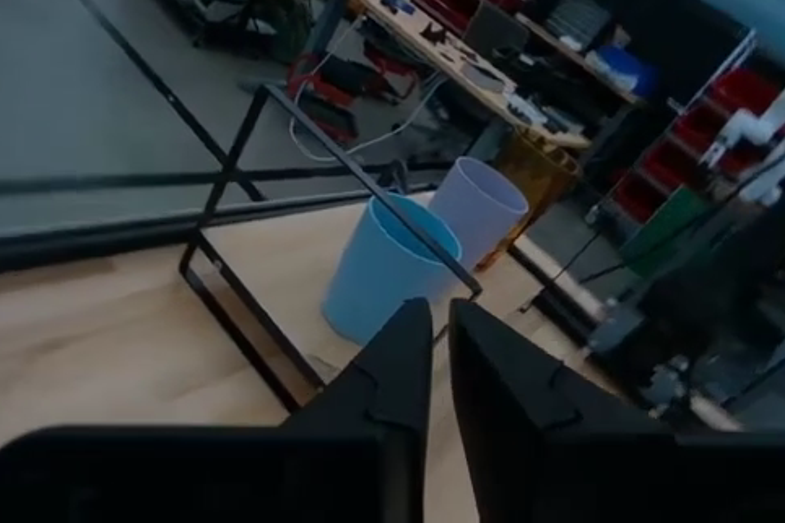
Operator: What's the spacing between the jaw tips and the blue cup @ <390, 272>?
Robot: 10.0 in
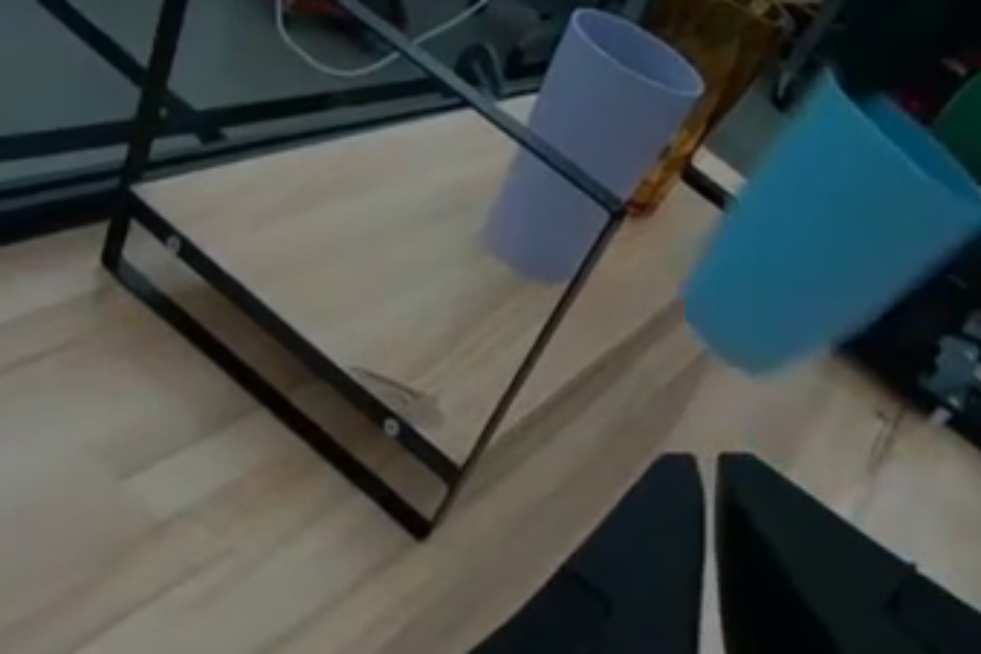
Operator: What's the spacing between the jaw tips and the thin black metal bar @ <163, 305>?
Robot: 15.3 in
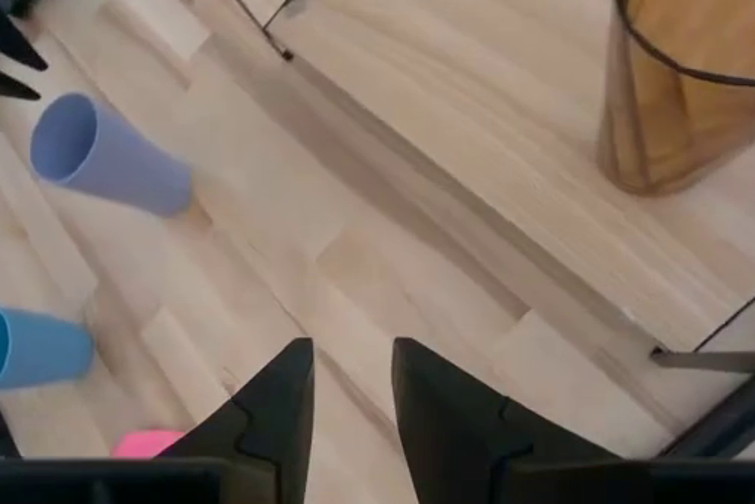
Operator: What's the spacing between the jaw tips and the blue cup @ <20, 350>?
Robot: 16.0 in
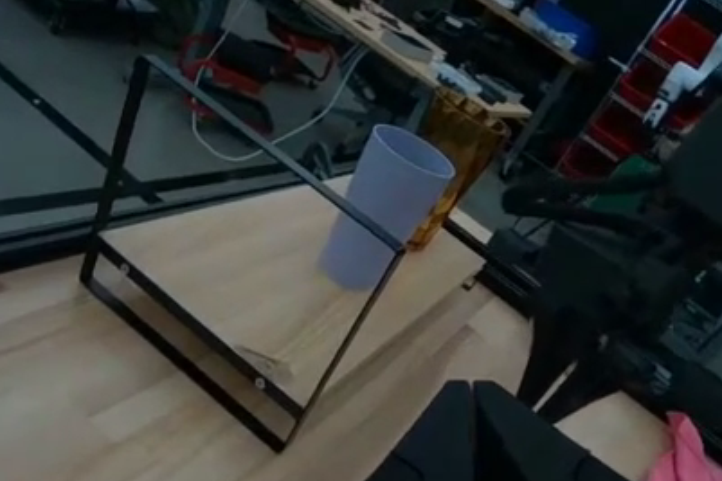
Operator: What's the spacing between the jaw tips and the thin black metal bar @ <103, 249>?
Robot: 15.2 in
